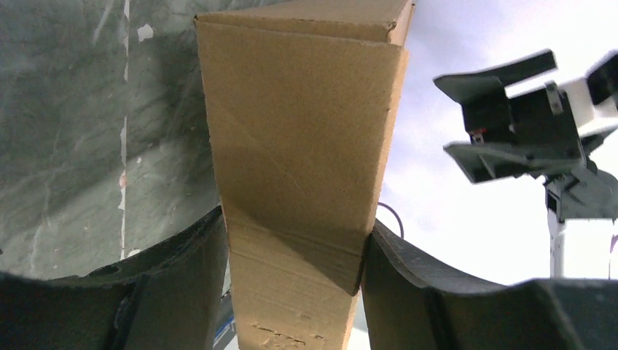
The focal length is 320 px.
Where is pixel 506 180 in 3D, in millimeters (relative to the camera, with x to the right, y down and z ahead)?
(426, 7, 668)

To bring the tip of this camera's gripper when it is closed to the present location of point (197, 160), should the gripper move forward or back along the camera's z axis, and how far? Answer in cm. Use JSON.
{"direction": "forward", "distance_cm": 5.1}

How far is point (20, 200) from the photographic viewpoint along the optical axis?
0.378ft

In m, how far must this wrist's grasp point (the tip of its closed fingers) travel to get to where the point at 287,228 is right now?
0.032

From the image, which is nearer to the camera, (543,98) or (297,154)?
(297,154)

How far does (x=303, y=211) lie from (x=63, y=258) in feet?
0.384

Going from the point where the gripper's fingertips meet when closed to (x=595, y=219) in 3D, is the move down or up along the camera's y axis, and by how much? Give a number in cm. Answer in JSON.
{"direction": "down", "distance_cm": 3.4}

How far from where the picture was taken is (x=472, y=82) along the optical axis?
0.344 m

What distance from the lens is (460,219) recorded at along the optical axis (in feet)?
2.414

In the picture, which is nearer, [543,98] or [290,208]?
[290,208]

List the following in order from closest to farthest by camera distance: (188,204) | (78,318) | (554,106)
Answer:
1. (78,318)
2. (188,204)
3. (554,106)

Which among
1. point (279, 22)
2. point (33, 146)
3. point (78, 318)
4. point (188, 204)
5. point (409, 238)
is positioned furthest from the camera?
point (409, 238)

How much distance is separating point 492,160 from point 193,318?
33.6cm

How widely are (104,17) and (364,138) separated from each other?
106mm

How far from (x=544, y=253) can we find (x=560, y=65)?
39.0cm

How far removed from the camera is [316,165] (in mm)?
99

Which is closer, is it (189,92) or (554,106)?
(189,92)

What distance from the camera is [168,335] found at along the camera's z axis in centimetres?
7.5

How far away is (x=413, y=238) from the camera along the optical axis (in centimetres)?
80.2

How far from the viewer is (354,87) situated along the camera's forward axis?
82mm

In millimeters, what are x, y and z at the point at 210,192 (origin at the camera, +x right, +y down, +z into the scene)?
(-71, 11, 229)

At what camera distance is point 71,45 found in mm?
109

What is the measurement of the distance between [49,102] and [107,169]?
40 millimetres

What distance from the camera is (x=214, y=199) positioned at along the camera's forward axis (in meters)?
0.238

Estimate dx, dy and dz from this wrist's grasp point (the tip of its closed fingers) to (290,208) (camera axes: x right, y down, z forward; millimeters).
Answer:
(0, -6, -38)

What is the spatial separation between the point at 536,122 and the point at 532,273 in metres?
0.531

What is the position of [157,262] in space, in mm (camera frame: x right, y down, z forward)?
(-40, 22, 82)
